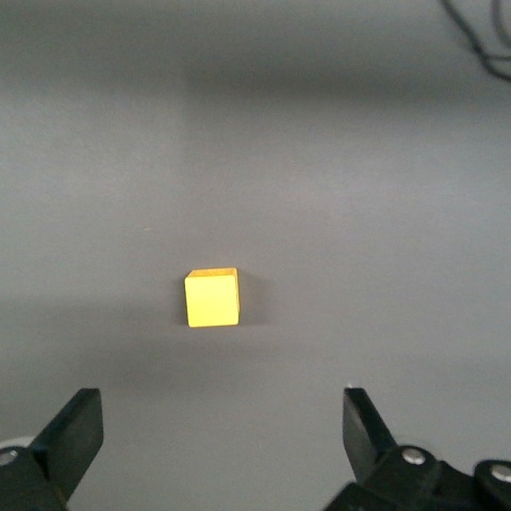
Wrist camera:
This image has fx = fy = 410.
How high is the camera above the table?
44.7cm
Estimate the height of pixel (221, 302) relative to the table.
4.9cm
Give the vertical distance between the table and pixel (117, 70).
0.0cm
